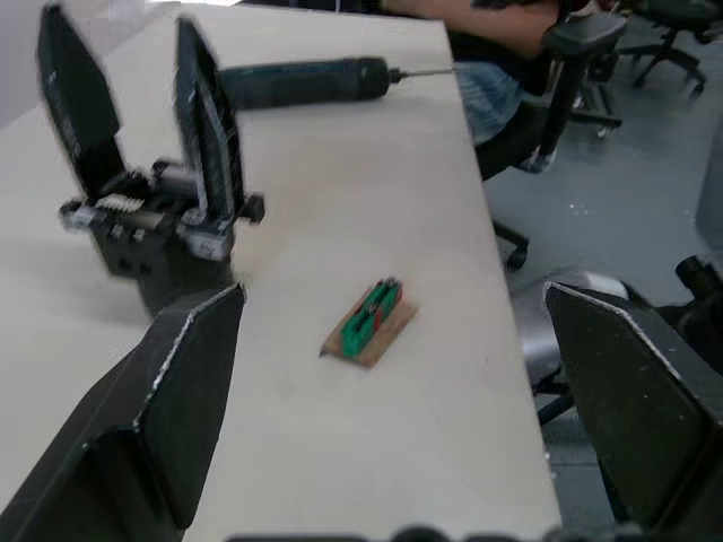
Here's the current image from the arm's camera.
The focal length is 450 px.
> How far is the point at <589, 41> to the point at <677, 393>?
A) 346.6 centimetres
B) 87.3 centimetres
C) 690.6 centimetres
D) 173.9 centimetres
B)
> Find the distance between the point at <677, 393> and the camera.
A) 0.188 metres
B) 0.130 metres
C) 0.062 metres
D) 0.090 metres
C)
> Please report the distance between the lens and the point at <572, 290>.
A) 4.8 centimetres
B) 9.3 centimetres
B)
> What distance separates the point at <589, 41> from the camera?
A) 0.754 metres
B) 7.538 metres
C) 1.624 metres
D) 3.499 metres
A)
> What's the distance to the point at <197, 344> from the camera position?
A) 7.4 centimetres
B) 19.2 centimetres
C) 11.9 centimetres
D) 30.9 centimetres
A)
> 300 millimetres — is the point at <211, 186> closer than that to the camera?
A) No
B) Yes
B)
